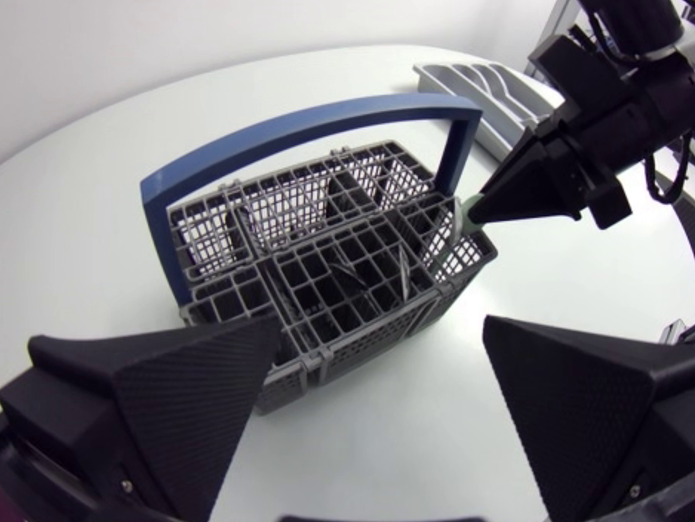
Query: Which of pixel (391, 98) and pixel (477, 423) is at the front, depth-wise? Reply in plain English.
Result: Should be pixel (391, 98).
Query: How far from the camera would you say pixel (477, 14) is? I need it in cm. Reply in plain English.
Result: That's 78.1 cm.
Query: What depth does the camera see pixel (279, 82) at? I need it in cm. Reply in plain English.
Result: 56.3 cm from the camera.
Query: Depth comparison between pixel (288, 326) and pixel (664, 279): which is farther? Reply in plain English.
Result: Pixel (664, 279), I'd say.
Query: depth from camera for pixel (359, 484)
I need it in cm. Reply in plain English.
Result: Close to 24.4 cm.
